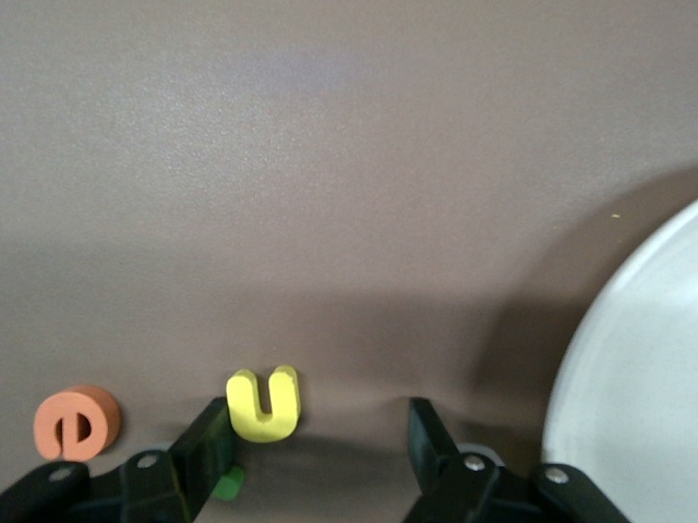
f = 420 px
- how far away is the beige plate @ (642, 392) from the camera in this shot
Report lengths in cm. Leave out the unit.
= 14.4
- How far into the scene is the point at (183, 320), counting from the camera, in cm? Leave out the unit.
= 14.8
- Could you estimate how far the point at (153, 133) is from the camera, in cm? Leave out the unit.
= 14.4
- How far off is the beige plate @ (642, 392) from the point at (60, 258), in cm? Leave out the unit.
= 20.8
